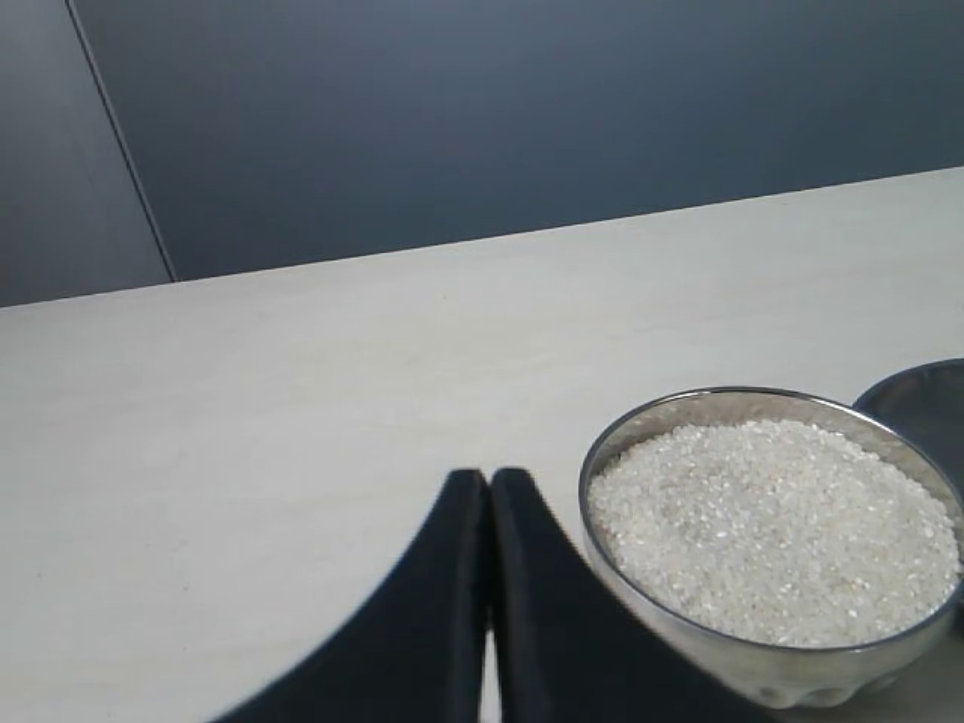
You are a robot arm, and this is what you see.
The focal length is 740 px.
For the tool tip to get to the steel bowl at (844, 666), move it one hundred eight millimetres right, one hundred three millimetres down and seventy-five millimetres forward.
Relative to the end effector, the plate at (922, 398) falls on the right.
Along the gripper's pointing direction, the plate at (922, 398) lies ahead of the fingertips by two hundred sixty-two millimetres.
